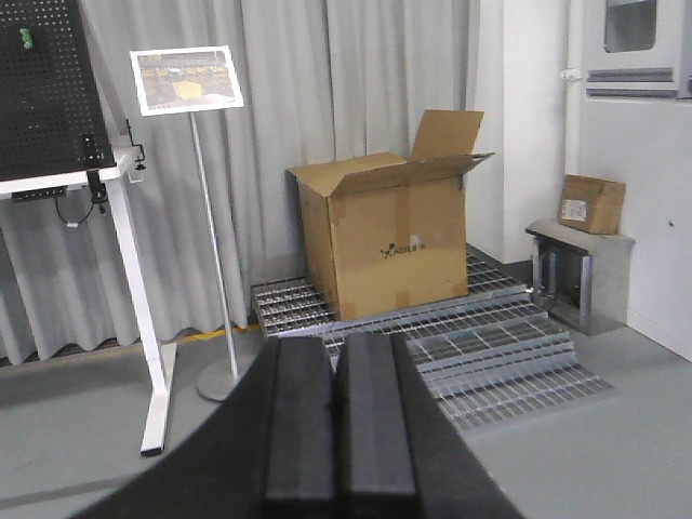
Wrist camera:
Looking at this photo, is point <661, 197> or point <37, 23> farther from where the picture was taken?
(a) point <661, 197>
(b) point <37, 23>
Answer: a
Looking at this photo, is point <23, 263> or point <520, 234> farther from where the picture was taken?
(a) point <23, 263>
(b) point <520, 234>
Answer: b
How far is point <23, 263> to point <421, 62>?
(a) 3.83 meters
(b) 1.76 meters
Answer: b
